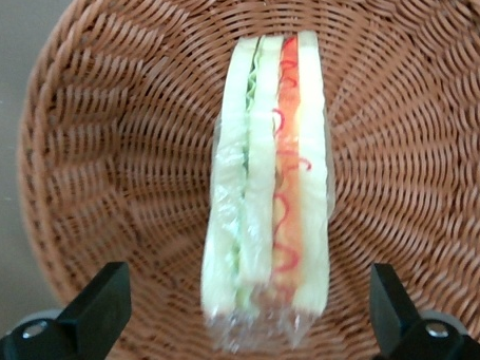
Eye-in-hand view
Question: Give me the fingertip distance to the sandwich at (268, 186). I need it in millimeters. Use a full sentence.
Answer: Right now, the sandwich at (268, 186) is 34 millimeters from the gripper tips.

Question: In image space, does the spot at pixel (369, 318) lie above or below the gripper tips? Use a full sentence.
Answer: In the picture, the spot at pixel (369, 318) is below the gripper tips.

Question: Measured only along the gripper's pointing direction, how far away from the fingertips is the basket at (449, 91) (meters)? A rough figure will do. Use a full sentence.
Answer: Along the tool axis, the basket at (449, 91) sits beyond the tool tip by 0.11 meters.

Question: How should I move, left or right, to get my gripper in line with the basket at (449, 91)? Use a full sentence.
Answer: The lateral correction needed for the basket at (449, 91) is to the right.

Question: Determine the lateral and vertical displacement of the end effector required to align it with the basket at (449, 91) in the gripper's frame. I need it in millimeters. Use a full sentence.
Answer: The sideways and vertical offset from the gripper's axis to the basket at (449, 91) is 117 millimeters right and 65 millimeters up.

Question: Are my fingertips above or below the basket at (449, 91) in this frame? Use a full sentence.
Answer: The fingertips appear below the basket at (449, 91) in the frame.

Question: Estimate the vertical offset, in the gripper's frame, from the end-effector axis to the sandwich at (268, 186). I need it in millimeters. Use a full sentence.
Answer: The gripper's vertical error to the sandwich at (268, 186), expressed in its own frame, is 30 millimeters up.

